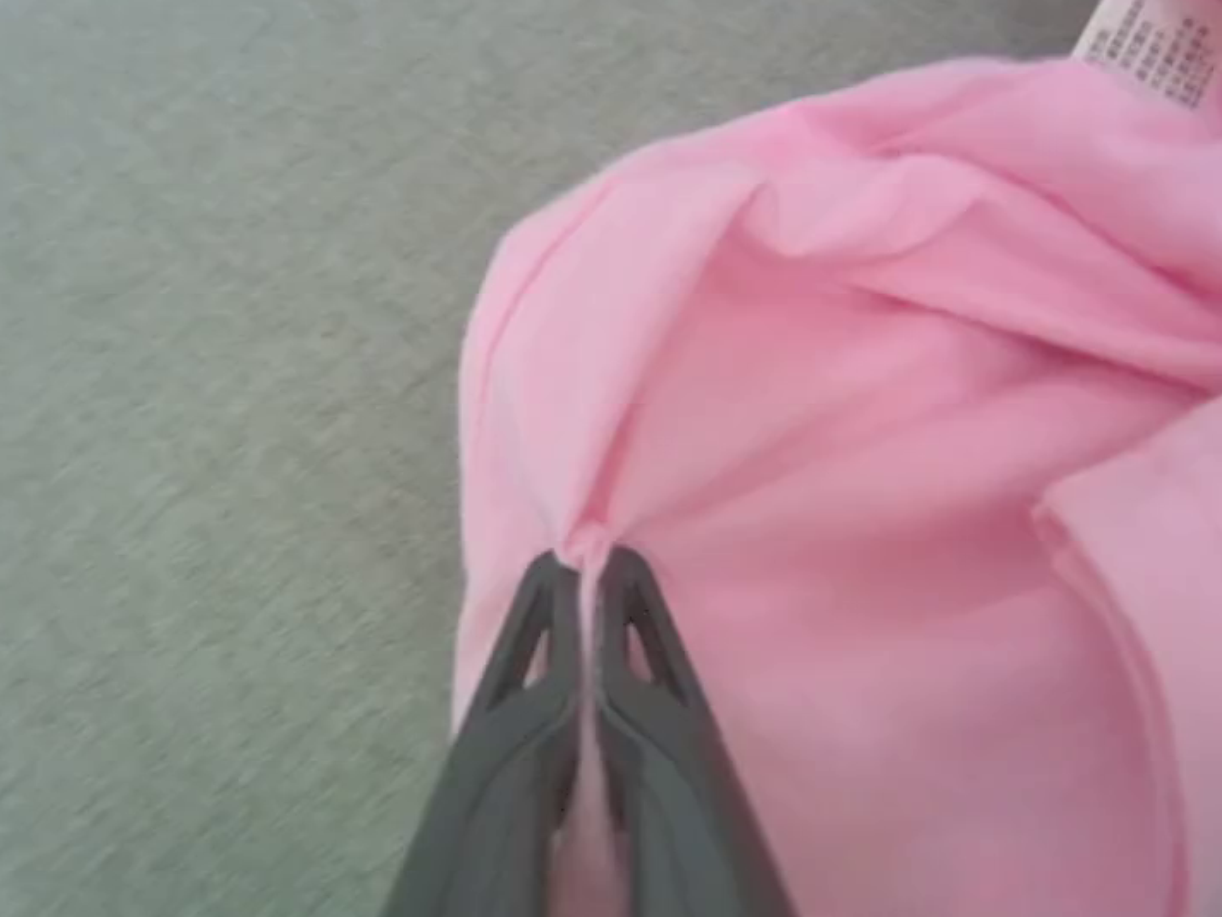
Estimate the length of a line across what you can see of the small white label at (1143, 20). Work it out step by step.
Actual size ≈ 2.1 cm
Opposite edges: (1102, 0), (1217, 57)
Size in pixels = √((1217 - 1102)² + (57 - 0)²) = 128 px
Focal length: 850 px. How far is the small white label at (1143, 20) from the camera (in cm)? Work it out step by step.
Distance = focal length · actual size / size in pixels = 850 · 2.1 / 128 = 13.9 cm
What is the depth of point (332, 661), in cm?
13.0
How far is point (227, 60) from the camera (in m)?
0.198
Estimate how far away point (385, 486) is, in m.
0.142
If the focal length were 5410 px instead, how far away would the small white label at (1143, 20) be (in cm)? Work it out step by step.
Distance = focal length · actual size / size in pixels = 5410 · 2.1 / 128 = 88.8 cm
